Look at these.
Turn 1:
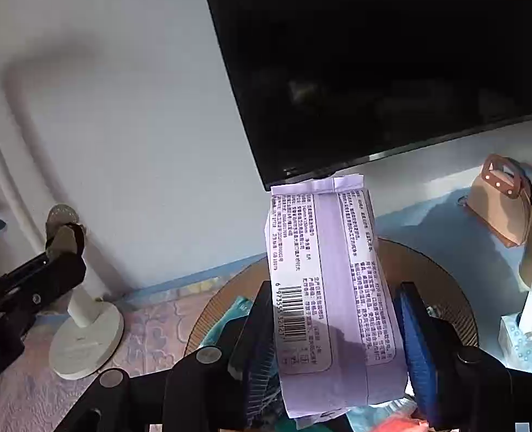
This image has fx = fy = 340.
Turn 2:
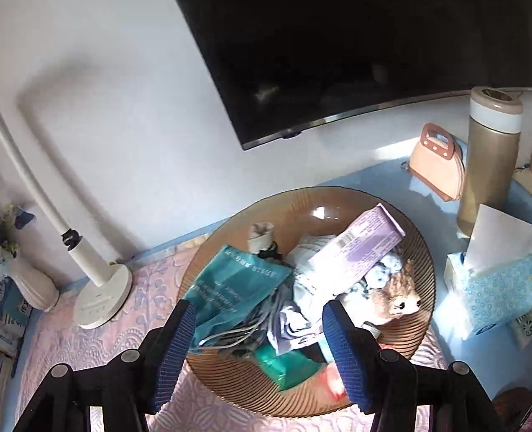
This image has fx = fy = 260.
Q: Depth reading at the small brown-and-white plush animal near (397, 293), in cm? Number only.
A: 20.0
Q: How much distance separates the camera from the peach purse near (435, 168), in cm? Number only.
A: 34.8
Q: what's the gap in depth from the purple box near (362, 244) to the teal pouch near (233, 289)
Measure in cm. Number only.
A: 3.8
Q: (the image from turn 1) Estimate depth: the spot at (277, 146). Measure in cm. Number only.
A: 32.7
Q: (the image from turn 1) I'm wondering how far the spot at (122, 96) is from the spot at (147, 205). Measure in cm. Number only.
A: 15.9
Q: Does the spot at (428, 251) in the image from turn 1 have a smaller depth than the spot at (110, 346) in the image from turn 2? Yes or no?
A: No.
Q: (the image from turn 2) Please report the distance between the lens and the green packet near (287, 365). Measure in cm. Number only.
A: 21.0
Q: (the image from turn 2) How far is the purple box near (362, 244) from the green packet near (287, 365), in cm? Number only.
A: 13.0
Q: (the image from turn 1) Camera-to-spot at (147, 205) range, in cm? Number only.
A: 47.1
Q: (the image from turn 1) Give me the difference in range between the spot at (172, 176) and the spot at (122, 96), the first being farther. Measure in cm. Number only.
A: 6.6
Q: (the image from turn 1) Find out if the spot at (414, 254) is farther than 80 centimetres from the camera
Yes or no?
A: No.
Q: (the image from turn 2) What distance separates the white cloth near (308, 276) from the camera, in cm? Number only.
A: 22.8
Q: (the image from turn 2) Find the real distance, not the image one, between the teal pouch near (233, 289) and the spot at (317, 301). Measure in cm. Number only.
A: 8.7
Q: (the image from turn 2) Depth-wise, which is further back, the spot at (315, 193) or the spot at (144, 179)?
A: spot at (144, 179)
